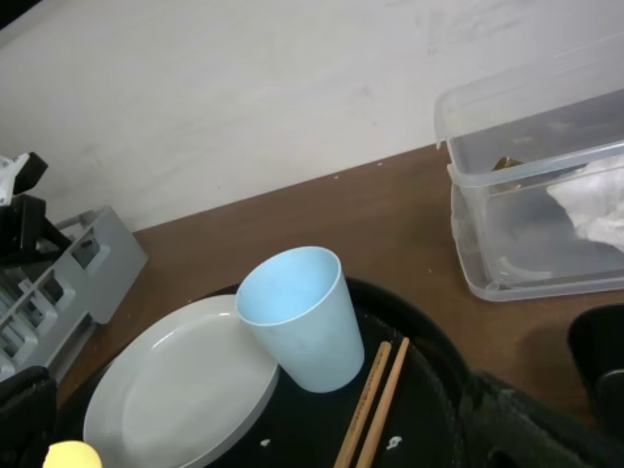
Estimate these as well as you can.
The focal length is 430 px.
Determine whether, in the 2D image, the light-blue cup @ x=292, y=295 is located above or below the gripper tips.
Above.
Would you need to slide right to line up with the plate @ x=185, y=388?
Nope.
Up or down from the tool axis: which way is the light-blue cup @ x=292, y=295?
Down.
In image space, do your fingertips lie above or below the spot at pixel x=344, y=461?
Above.
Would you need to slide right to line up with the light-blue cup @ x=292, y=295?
Yep.
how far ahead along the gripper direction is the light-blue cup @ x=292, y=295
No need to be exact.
8 inches.
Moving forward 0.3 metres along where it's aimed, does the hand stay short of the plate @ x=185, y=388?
Nope.
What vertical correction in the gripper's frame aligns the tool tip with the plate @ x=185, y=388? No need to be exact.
Down by 8 inches.
